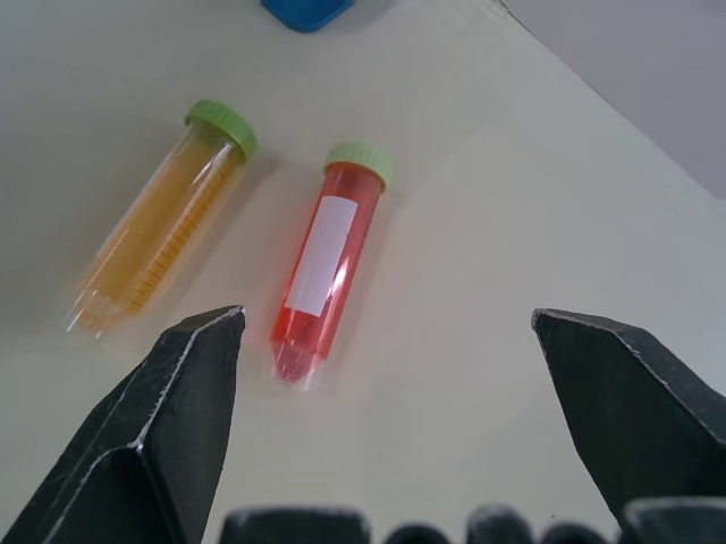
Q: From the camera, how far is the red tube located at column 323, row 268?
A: 0.207m
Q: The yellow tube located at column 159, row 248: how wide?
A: 0.033m
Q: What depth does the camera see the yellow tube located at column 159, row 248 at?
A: 0.198m
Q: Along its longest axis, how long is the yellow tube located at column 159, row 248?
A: 0.120m
